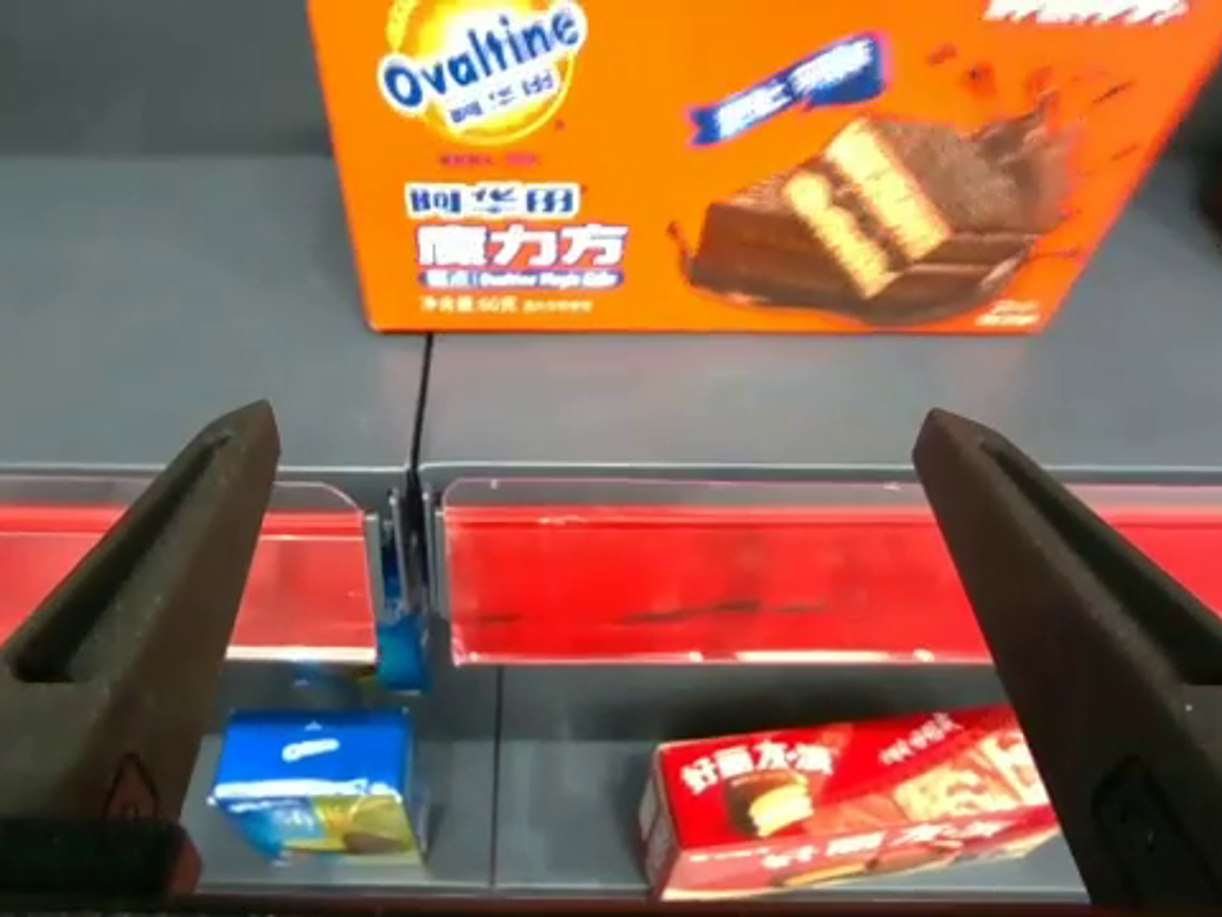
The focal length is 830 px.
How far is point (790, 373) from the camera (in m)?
0.218
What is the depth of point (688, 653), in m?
0.219
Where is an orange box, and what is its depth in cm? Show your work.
Location: (752, 154)
Opposite edges: (337, 168), (1146, 168)
Size in the image = 1146 - 337 = 809 px
Real size ~ 19.2 cm
Distance = focal length * real size / size in the image = 830 * 19.2 / 809 = 19.7 cm
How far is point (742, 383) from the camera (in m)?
0.215
